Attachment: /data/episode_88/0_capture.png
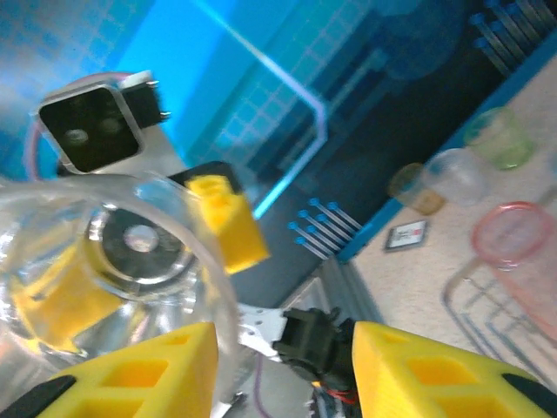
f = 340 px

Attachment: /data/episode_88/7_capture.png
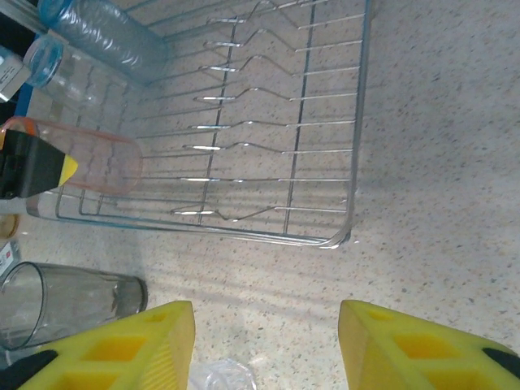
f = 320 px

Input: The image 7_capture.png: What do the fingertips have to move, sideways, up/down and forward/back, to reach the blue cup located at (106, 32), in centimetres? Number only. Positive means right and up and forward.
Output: [-19.3, 8.3, 36.5]
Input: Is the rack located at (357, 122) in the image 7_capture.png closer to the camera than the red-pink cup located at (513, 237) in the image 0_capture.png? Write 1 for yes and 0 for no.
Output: 0
